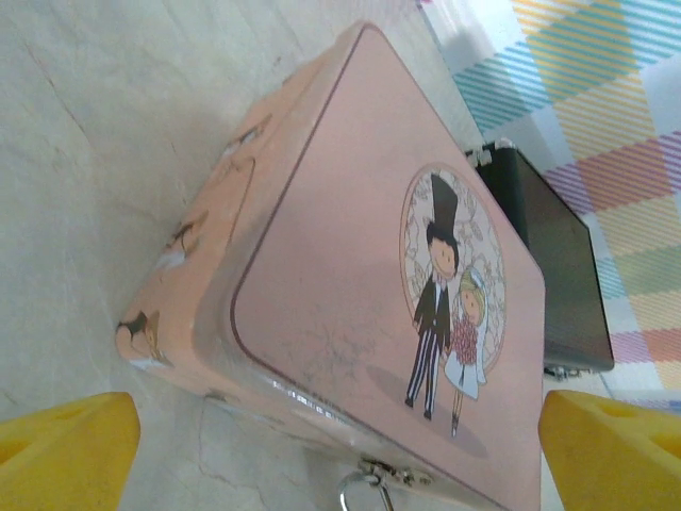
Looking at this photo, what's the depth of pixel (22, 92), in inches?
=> 6.5 inches
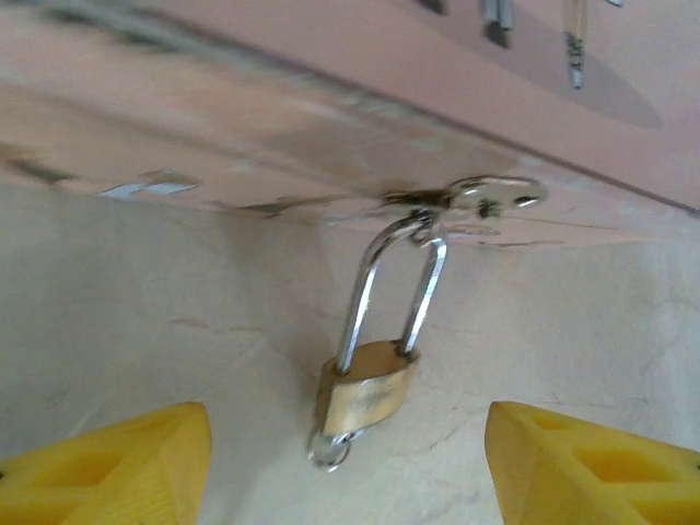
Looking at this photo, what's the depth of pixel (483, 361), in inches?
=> 7.4 inches
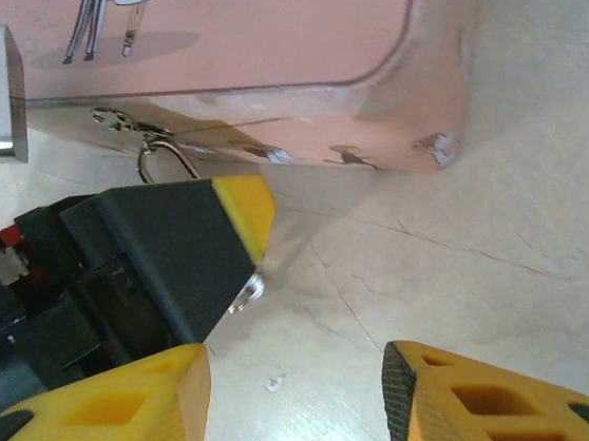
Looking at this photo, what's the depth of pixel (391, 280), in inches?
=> 7.0 inches
